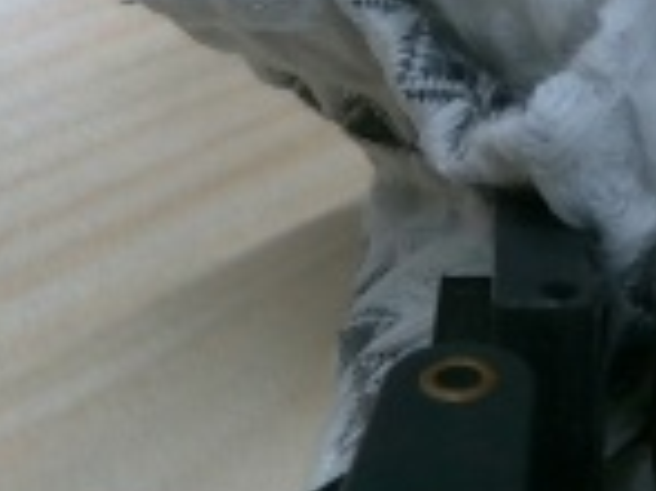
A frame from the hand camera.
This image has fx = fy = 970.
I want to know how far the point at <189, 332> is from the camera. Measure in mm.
around 141 mm
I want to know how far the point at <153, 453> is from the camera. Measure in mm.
around 132 mm
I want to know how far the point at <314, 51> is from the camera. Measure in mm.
around 99 mm
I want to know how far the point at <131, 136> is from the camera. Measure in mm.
around 160 mm
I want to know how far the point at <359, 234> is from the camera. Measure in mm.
around 149 mm
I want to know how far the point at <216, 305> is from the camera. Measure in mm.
around 143 mm
